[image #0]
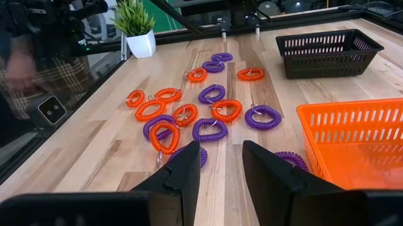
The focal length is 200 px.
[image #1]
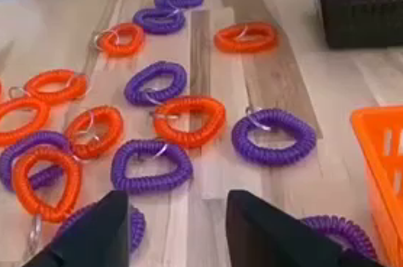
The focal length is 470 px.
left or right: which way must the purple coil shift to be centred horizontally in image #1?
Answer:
Right.
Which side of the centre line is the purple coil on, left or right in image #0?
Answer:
Right.
